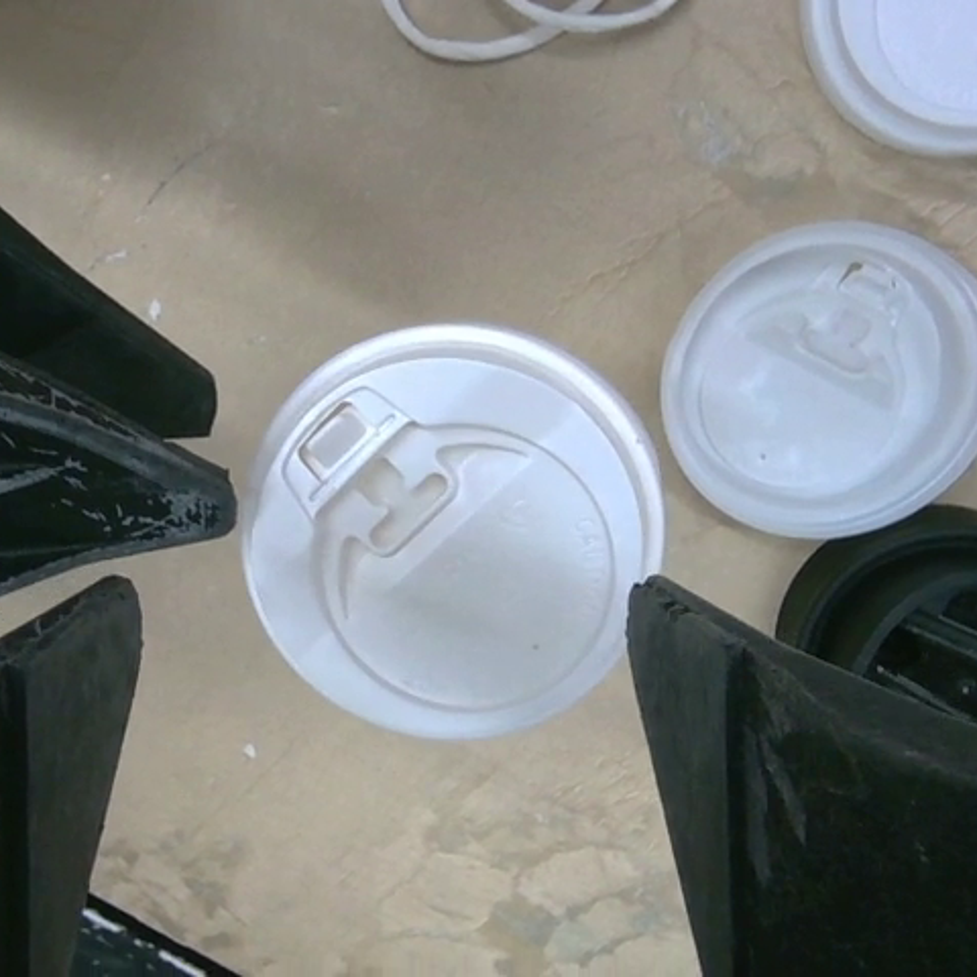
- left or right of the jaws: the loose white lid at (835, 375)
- Right.
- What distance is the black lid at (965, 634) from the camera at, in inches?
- 9.5 inches.
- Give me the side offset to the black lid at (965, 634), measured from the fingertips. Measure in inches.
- Right: 6.3 inches.
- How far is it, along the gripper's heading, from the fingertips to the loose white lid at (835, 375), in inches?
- 4.5 inches.
